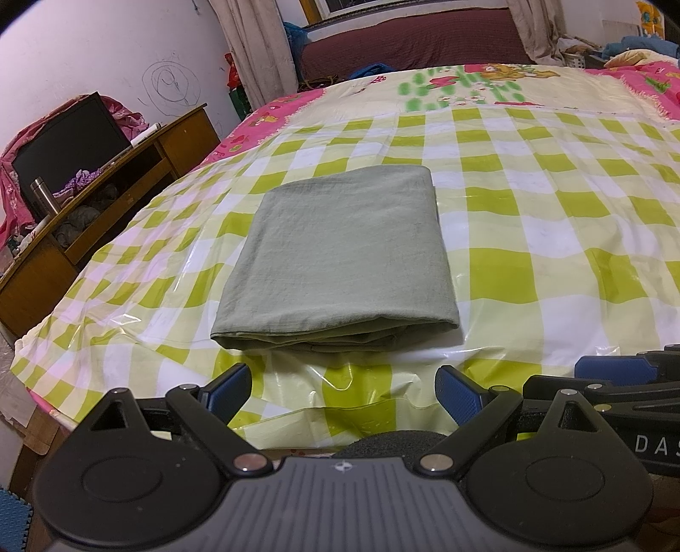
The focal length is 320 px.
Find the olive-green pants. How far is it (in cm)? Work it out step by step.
Pixel: (340, 259)
Edges: (224, 287), (444, 246)
Span in the image = √((444 − 224)² + (287 − 246)²) = 224 px
Physical span ≈ 18.4 cm
Depth = focal length × physical span ÷ span in the image = 320 × 18.4 ÷ 224 = 26.3 cm
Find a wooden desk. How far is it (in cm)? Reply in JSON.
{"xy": [127, 170], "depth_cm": 112.2}
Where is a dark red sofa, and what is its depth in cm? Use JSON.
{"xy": [424, 43], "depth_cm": 152.6}
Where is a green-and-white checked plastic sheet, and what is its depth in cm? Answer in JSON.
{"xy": [552, 255], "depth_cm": 22.4}
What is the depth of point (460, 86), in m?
0.67
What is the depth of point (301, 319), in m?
0.21
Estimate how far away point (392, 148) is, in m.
0.46
